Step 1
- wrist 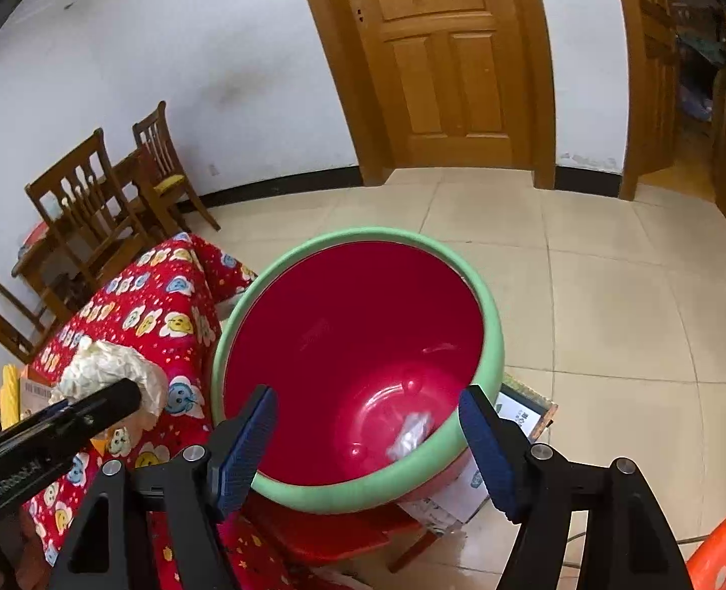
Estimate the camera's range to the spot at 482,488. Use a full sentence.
The distance between the camera and the spot at 482,488 comes out to 311 millimeters.

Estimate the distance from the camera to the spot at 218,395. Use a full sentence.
The spot at 218,395 appears at a camera distance of 234 millimeters.

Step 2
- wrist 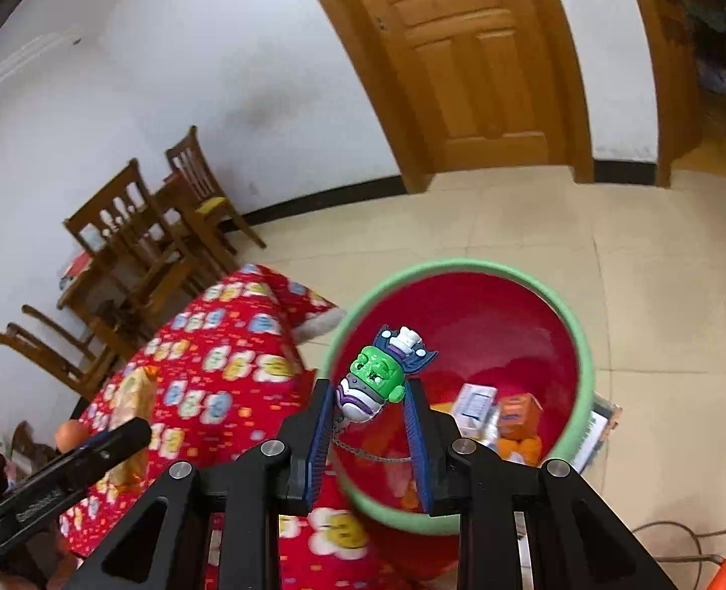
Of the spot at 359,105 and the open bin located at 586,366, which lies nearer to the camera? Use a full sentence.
In the depth comparison of the spot at 359,105 and the open bin located at 586,366, the closer one is the open bin located at 586,366.

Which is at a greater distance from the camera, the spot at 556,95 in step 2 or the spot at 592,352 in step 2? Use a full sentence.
Of the spot at 556,95 in step 2 and the spot at 592,352 in step 2, the more remote from the camera is the spot at 556,95 in step 2.

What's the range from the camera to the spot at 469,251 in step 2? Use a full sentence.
The distance between the lens and the spot at 469,251 in step 2 is 1129 millimeters.

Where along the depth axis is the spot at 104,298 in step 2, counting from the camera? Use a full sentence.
The distance between the camera and the spot at 104,298 in step 2 comes out to 1599 millimeters.

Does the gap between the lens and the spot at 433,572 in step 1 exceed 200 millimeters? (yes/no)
Yes.

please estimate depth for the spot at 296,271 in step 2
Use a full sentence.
Looking through the camera, the spot at 296,271 in step 2 is about 1559 millimeters away.

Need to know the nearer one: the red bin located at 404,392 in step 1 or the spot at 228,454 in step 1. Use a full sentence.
In the depth comparison of the red bin located at 404,392 in step 1 and the spot at 228,454 in step 1, the closer one is the spot at 228,454 in step 1.

